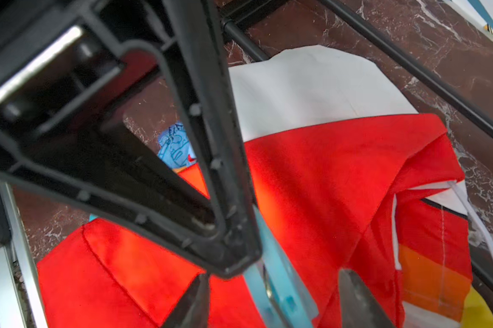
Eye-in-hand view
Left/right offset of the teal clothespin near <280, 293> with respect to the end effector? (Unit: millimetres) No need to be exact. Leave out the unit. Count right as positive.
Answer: 1
